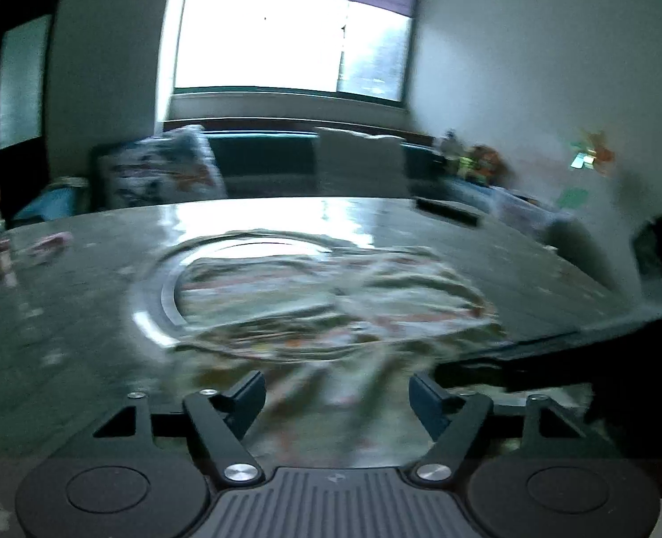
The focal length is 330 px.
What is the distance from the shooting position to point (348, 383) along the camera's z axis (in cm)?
21.7

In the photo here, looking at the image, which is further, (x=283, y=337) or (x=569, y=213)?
(x=569, y=213)

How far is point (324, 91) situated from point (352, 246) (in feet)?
8.769

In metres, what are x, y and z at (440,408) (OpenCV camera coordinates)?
(0.035, 0.044, 0.094)

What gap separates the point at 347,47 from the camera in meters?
2.518

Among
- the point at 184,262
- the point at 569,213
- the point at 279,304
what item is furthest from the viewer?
the point at 569,213

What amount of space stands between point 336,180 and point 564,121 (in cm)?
144.0

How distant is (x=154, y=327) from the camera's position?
0.275 meters

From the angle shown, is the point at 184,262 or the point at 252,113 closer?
the point at 184,262

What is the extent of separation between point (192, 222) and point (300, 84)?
255.8 centimetres

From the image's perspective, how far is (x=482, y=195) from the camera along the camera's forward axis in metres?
1.859

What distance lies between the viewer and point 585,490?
0.038m

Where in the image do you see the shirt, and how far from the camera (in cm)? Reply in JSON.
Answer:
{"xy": [335, 296], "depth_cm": 35.0}

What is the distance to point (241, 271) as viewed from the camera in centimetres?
38.6

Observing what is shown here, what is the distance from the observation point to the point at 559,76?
4.363ft

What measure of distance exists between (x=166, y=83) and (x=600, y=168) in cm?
272.3

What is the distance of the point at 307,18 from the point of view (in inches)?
89.81

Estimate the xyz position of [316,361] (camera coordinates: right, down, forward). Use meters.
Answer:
(-0.011, 0.067, 0.234)
